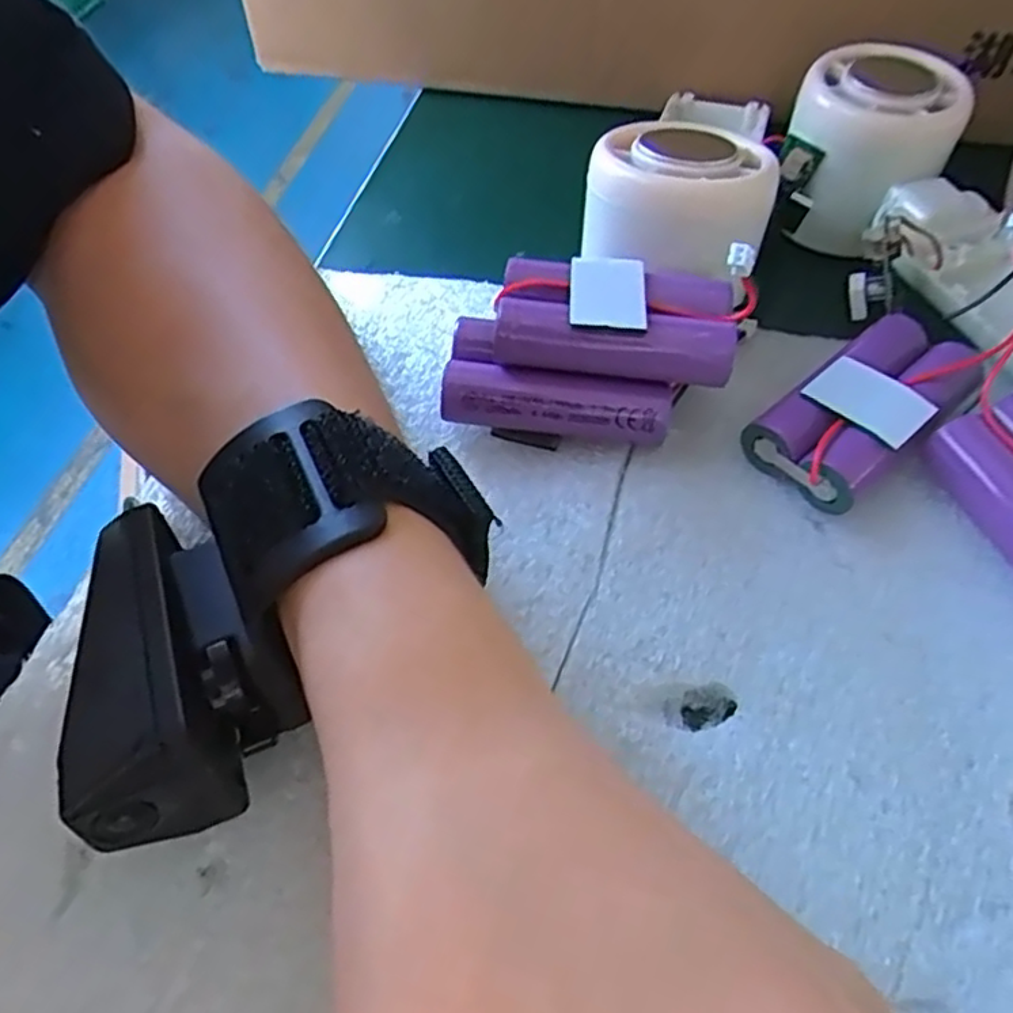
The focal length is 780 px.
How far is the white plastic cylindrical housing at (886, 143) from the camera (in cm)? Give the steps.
Edge pixels: (866, 42), (866, 259)
Actual size ≈ 8.0 cm
Apparent size = 259 - 42 = 217 px
Depth = focal length * actual size / apparent size = 780 * 8.0 / 217 = 28.8 cm
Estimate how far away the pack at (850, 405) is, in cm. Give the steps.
Edge pixels: (800, 492), (963, 344)
Actual size ≈ 6.4 cm
Apparent size = sqrt((963 - 800)^2 + (492 - 344)^2) = 220 px
Depth = focal length * actual size / apparent size = 780 * 6.4 / 220 = 22.7 cm
